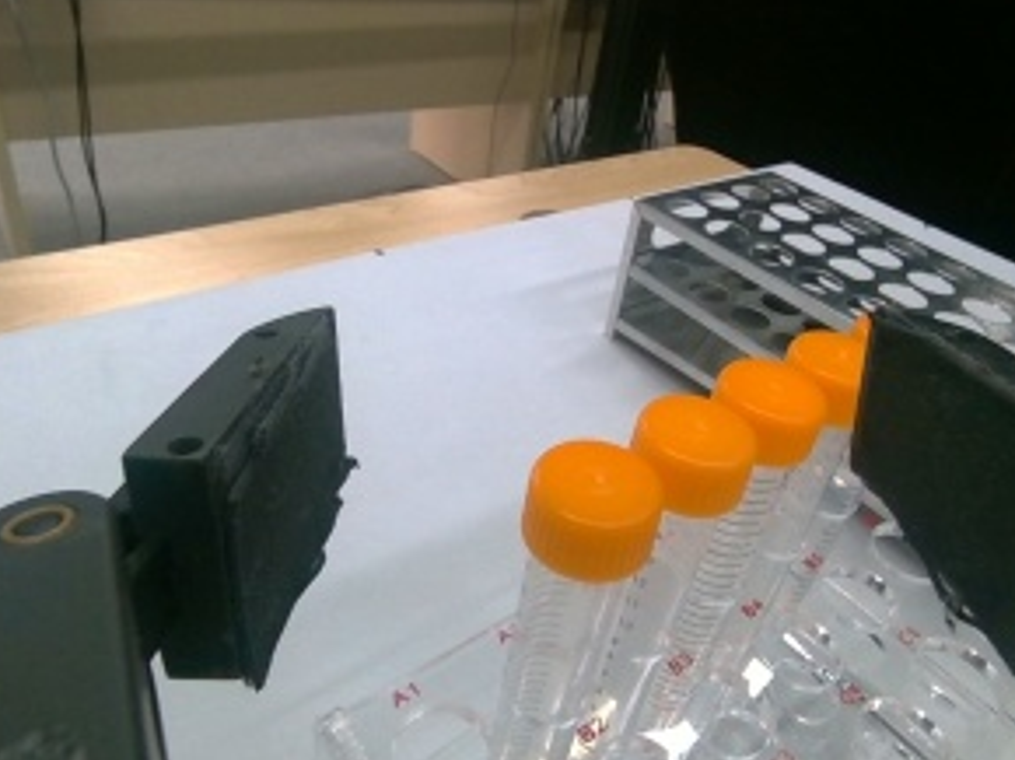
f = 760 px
### Jaw opening for the orange screw cap @ (764, 390), in centimeters?
About 2.1 cm across.

### Guess how far the orange screw cap @ (764, 390) is from the lens. (Unit: centimeters)
I'd say 14.2 cm.

